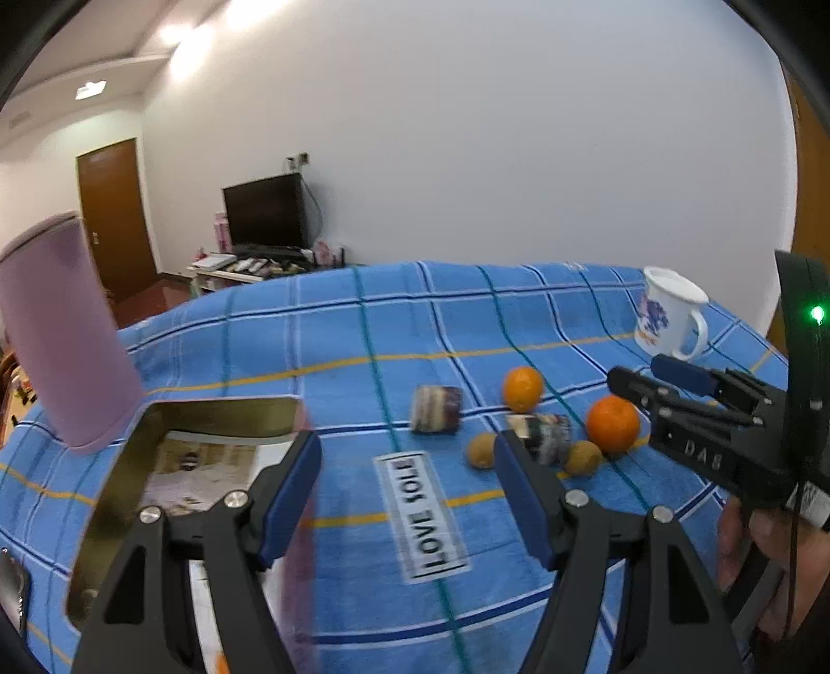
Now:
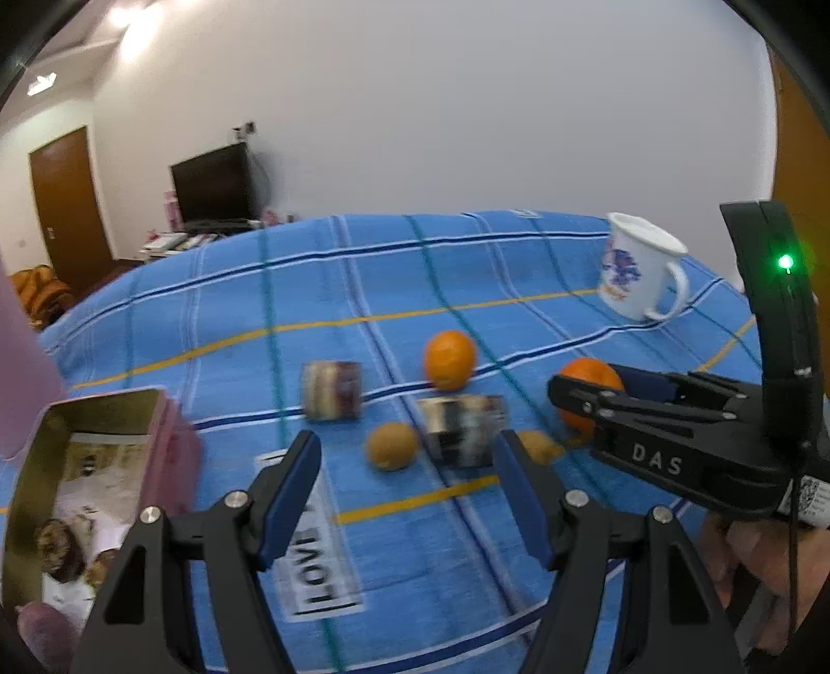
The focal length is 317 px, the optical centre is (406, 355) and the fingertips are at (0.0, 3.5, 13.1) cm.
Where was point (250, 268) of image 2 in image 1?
[347, 303]
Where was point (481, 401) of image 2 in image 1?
[552, 418]
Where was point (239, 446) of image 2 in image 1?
[356, 450]
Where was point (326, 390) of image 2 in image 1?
[437, 408]
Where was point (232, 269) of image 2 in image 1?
[330, 301]
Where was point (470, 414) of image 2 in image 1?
[546, 426]
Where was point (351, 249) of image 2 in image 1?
[436, 294]
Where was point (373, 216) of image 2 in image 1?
[449, 265]
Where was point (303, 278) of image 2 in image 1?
[396, 315]
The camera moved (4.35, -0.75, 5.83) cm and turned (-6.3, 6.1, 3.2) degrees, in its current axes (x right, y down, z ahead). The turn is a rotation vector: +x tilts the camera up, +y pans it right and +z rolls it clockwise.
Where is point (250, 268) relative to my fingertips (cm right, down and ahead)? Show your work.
Match in image 1: (347, 303)
Lens distortion: too large to triangulate
Depth by eye ≈ 26.5 cm
Right of the camera ≈ -14.7 cm
Down from the camera ≈ -8.1 cm
Offset = (right, down, depth) − fingertips = (-14.7, -8.1, 26.5) − (0.0, 3.5, 13.1) = (-14.7, -11.6, 13.4) cm
Between the fingers? no
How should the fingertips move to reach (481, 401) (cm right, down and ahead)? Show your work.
Match in image 1: (552, 418)
Lens distortion: too large to triangulate
Depth by eye ≈ 15.3 cm
Right of the camera = (x − centre x) × depth ÷ focal length = (481 − 406) × 15.3 ÷ 317 = 3.6 cm
Down from the camera = (y − centre y) × depth ÷ focal length = (401 − 355) × 15.3 ÷ 317 = 2.2 cm
Offset = (right, down, depth) − fingertips = (3.6, 2.2, 15.3) − (0.0, 3.5, 13.1) = (3.6, -1.3, 2.2) cm
Between the fingers? no
